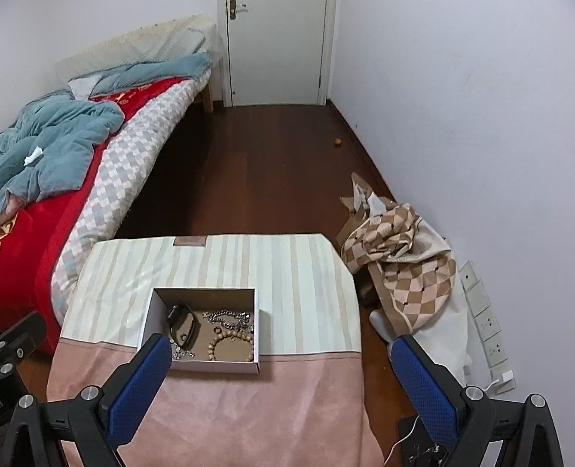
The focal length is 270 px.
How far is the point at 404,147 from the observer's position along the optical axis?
1.098 m

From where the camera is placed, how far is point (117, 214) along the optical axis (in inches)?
24.55

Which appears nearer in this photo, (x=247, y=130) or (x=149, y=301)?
(x=149, y=301)

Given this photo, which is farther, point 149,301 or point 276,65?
point 276,65

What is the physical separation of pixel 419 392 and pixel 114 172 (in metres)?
0.881

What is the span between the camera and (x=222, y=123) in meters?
1.925

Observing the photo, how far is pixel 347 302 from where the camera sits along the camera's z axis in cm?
46.4

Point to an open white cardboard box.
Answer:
[253, 326]

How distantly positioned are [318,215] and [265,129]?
3.197ft

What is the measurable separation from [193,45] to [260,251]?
1929 millimetres

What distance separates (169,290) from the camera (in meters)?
0.385

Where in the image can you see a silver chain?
(228,318)

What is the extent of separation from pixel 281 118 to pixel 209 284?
186.1 centimetres

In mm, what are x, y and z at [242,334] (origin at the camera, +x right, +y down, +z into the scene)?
(-73, 163, 402)

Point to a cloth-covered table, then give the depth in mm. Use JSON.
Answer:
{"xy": [239, 419], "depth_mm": 312}

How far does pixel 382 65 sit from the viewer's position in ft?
3.766

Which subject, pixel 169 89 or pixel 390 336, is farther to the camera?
pixel 169 89

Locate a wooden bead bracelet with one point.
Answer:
(232, 344)

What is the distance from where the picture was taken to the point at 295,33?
1713 mm

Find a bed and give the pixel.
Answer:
(24, 209)

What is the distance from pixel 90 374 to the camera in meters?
0.317

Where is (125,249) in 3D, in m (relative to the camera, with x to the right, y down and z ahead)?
(-0.362, 0.028, 0.512)

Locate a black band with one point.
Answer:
[182, 326]
